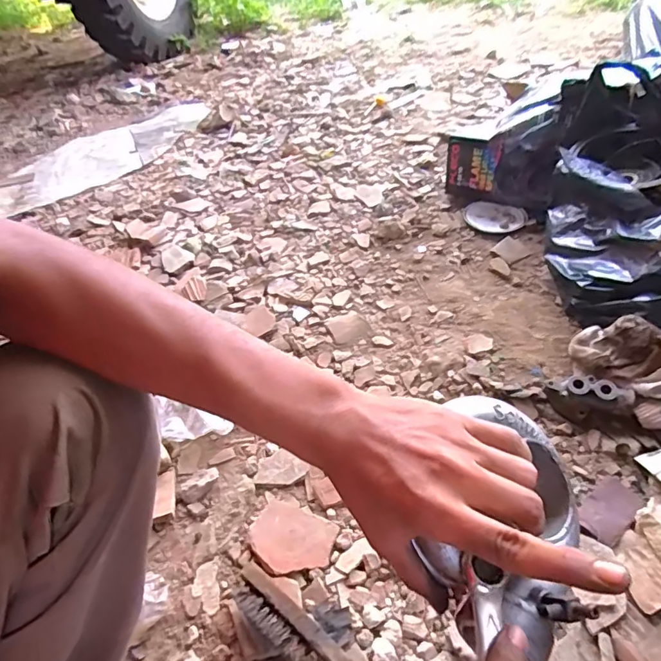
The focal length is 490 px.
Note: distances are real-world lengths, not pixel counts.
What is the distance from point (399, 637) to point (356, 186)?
3.314 ft

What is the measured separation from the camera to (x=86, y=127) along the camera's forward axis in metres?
1.702

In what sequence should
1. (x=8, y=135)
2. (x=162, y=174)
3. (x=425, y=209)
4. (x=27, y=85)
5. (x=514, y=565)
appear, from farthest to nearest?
(x=27, y=85), (x=8, y=135), (x=162, y=174), (x=425, y=209), (x=514, y=565)

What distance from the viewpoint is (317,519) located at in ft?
2.190

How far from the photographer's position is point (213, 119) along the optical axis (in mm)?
1658

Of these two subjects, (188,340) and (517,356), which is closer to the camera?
(188,340)

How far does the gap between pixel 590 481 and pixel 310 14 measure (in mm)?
2608

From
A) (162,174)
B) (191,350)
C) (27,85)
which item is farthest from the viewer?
(27,85)

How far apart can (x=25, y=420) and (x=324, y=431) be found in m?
0.167

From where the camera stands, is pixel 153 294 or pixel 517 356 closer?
pixel 153 294

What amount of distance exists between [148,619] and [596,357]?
727 mm

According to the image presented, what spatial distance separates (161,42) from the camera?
6.992ft

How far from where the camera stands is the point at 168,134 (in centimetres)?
159.0

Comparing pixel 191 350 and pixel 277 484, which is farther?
pixel 277 484

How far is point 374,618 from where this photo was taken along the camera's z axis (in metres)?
0.575

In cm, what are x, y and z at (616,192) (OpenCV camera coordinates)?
(51.6, -24.9, 87.7)

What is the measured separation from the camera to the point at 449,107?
1.605 meters

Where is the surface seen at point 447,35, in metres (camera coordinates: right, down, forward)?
(0.498, -1.252, 2.064)

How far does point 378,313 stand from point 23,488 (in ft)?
2.421

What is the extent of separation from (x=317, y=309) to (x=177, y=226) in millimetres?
469

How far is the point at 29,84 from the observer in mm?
2145

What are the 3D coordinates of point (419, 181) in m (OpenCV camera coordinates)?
(0.234, -0.392, 1.275)

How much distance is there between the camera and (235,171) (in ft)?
4.508
